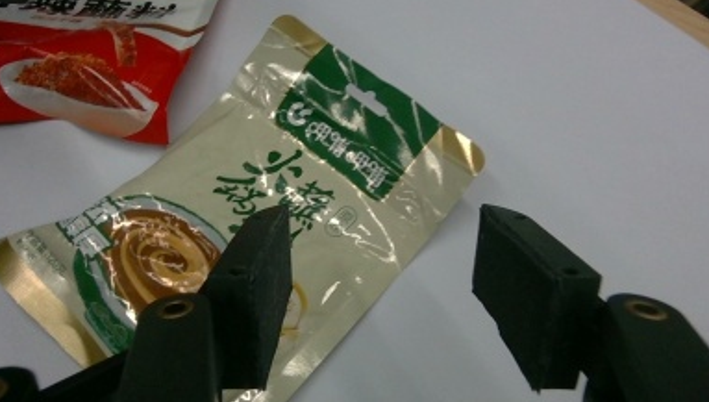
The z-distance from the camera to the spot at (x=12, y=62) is 7.3 inches.
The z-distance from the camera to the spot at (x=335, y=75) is 7.8 inches.
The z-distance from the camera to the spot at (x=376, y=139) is 7.5 inches.
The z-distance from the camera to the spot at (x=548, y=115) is 9.5 inches.
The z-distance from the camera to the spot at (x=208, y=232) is 6.2 inches.
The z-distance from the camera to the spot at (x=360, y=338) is 6.3 inches.
